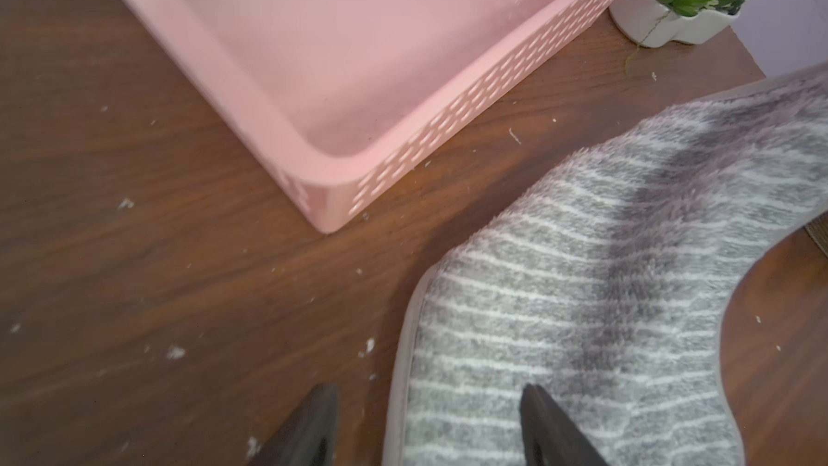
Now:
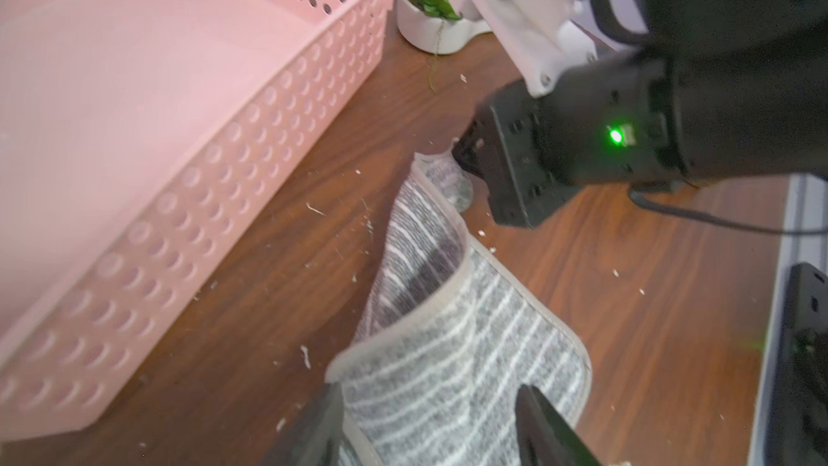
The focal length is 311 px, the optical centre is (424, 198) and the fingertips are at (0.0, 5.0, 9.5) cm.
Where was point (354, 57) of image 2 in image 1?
[584, 15]
